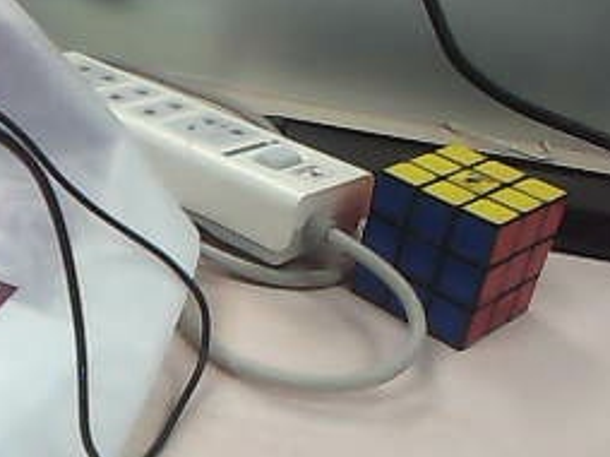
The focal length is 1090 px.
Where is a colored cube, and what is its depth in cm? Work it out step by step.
Pixel: (464, 224)
Edge pixels: (370, 206), (537, 280)
Apparent size = √((537 - 370)² + (280 - 206)²) = 183 px
Real size ≈ 7.7 cm
Distance = focal length · real size / apparent size = 1090 · 7.7 / 183 = 45.9 cm
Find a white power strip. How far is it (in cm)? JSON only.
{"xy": [255, 188], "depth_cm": 45.0}
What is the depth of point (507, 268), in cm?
43.3
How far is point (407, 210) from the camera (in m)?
0.44
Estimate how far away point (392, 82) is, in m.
0.65
